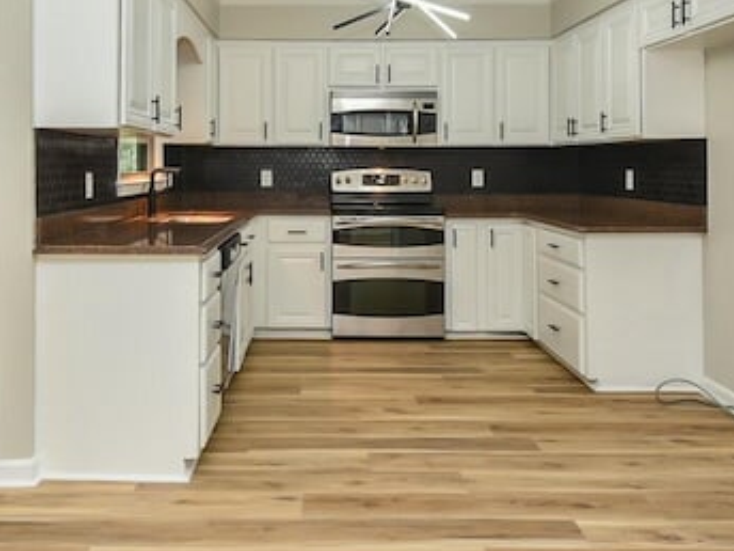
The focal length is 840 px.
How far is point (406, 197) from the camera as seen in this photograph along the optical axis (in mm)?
6238

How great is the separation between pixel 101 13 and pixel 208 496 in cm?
181

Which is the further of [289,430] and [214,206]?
[214,206]

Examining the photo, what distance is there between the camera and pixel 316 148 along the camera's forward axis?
617 cm

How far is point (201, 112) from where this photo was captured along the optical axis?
5412mm

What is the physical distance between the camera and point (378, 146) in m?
5.85

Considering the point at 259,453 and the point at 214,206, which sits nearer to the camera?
the point at 259,453

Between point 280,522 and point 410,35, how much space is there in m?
3.94

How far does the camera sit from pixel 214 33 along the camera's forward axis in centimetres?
549

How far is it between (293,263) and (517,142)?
5.93ft

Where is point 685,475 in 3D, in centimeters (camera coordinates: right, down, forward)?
(120, 75, 336)

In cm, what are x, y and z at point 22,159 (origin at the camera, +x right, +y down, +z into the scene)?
(-127, -43, 298)

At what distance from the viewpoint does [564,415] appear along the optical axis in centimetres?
414

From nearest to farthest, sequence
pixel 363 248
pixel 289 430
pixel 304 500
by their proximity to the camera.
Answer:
pixel 304 500
pixel 289 430
pixel 363 248

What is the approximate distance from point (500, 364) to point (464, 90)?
1967 mm

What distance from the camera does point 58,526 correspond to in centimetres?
276

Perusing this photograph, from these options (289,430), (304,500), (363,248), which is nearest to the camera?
(304,500)

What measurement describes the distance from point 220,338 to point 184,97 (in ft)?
7.35

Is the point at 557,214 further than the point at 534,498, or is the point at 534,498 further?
the point at 557,214

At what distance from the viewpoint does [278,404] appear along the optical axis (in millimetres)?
4221

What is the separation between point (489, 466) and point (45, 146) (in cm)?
219

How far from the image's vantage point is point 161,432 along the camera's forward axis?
3163 millimetres

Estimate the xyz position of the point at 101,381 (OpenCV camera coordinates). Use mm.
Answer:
(-1002, 395, 3129)
